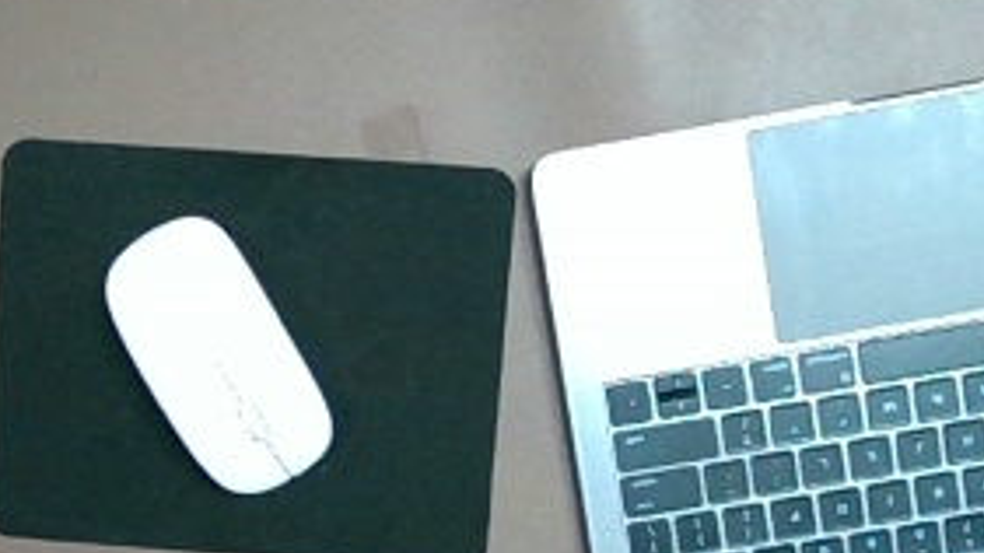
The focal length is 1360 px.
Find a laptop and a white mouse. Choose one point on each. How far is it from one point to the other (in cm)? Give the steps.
Laptop: pixel (964, 386), depth ~ 52.7 cm
White mouse: pixel (194, 316), depth ~ 52.6 cm
Gap across the image ~ 30.1 cm
Depth gap = 52.7 - 52.6 = 0.1 cm
Straight-line distance = sqrt(gap across the image**2 + depth gap**2) = sqrt(30.1**2 + 0.1**2) = 30.1 cm
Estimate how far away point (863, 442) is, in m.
0.531
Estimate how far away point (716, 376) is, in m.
0.532
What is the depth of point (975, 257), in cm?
52.3
